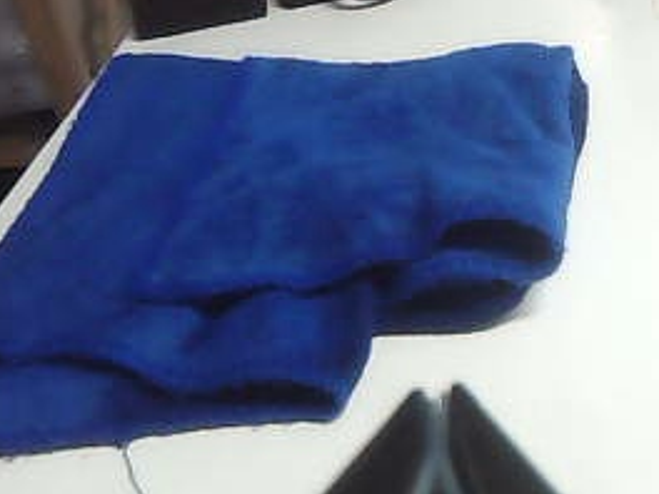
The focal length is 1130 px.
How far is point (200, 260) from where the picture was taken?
0.390m

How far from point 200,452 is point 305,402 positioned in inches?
1.36

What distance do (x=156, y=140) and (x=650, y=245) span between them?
0.693 ft

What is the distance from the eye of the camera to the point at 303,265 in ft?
1.234

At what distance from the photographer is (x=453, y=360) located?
0.362 m

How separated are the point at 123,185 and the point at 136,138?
34 millimetres

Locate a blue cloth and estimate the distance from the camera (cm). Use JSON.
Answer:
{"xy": [260, 215], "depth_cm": 39.8}

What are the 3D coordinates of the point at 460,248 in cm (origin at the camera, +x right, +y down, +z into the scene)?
(4.1, 0.1, 35.5)

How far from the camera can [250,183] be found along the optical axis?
1.368 feet

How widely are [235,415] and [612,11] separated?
0.289 metres

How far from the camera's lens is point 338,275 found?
0.370 metres

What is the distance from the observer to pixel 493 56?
0.457m

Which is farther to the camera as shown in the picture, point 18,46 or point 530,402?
point 18,46

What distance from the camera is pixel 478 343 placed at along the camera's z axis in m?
0.365

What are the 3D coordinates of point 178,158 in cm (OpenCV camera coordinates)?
(-6.1, -3.6, 46.6)

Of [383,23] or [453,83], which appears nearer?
[453,83]

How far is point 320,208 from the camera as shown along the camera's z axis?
387 mm
